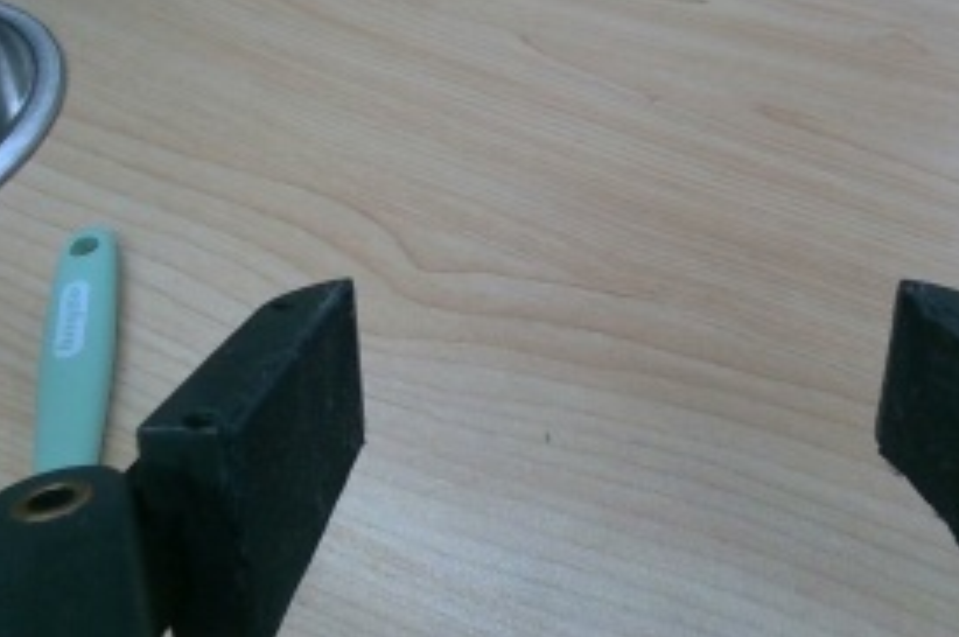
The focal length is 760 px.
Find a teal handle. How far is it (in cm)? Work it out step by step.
Position in the image: (75, 372)
Edges: (44, 347), (114, 353)
Apparent size = sqrt((114 - 44)**2 + (353 - 347)**2) = 70 px
Physical size ~ 1.7 cm
Depth = focal length * physical size / apparent size = 760 * 1.7 / 70 = 18.5 cm
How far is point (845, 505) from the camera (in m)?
0.174
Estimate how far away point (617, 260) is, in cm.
21.7
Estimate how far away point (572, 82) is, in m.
0.264
